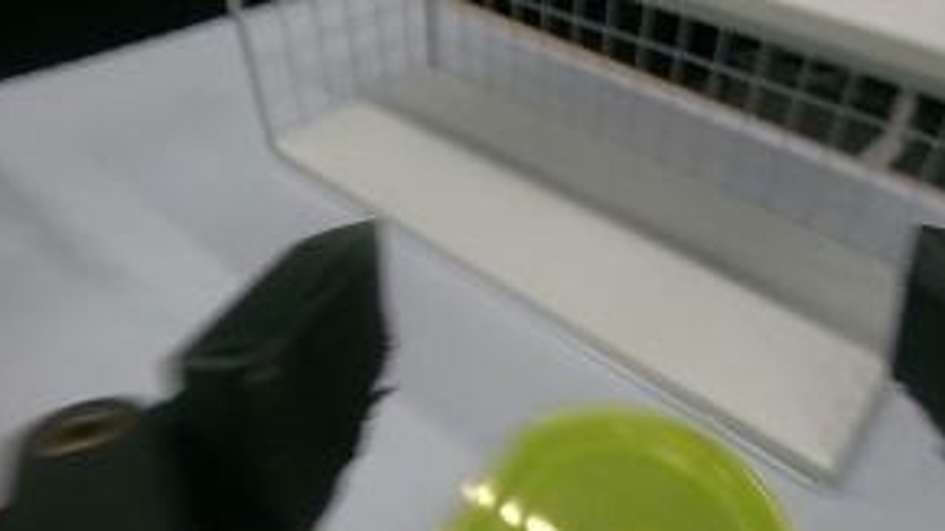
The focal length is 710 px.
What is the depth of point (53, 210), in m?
0.426
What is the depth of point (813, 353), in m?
0.352
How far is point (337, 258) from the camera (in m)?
0.082
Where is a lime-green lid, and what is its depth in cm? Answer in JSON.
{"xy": [620, 529], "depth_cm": 23.4}
